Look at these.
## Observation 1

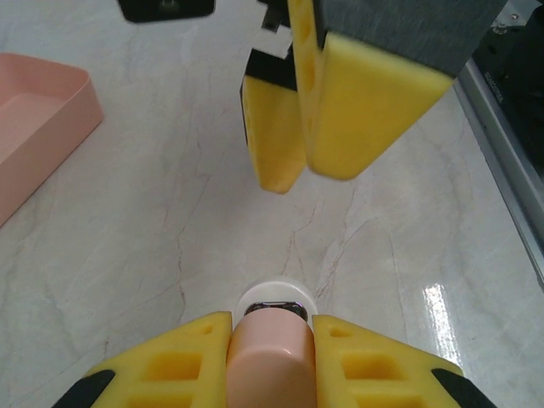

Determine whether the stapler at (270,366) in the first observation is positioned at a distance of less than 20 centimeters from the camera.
Yes.

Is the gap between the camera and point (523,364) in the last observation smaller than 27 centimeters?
Yes.

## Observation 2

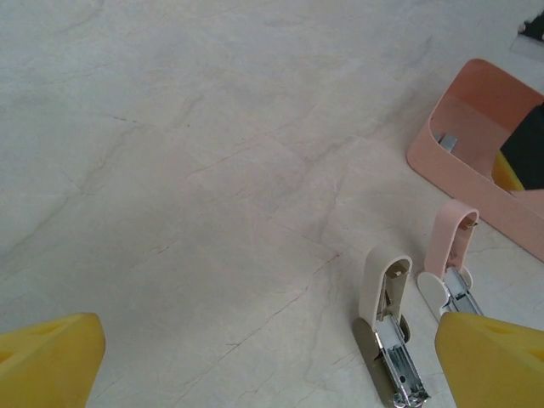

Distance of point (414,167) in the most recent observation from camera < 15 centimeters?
No.

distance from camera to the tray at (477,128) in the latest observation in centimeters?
33.4 centimeters.

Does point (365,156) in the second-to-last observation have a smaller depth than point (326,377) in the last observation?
Yes.

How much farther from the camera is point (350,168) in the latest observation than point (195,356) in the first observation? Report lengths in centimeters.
21.8 centimeters.

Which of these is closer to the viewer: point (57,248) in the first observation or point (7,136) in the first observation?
Point (57,248) in the first observation.

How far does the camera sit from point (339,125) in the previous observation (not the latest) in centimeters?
9.1 centimeters.

